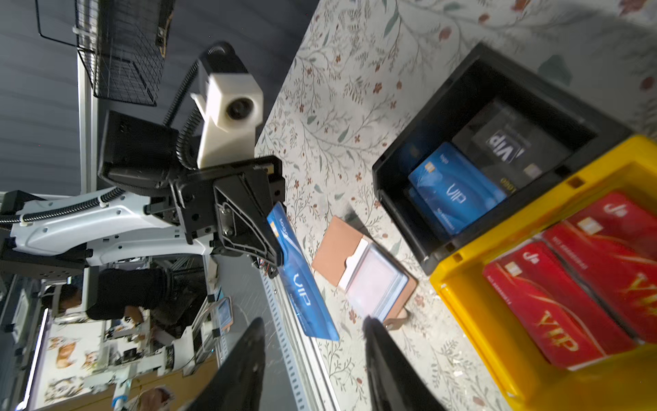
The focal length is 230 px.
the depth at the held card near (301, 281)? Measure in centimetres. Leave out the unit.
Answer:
15.3
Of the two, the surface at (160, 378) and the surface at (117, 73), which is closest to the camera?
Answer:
surface at (117, 73)
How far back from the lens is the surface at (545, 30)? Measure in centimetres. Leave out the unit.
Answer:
22.2
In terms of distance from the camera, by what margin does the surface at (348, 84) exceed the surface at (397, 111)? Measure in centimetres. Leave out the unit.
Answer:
8.0
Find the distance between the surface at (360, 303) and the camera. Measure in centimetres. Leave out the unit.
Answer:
35.1
